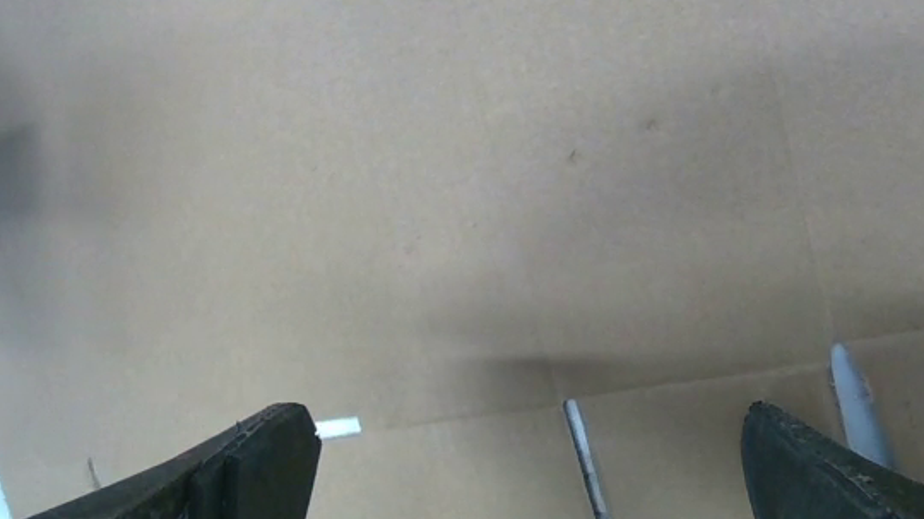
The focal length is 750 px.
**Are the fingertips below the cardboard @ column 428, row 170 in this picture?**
Yes

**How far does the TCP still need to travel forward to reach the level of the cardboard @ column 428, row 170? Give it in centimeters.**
About 5.2 centimeters

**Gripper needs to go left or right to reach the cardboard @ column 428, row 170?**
Left

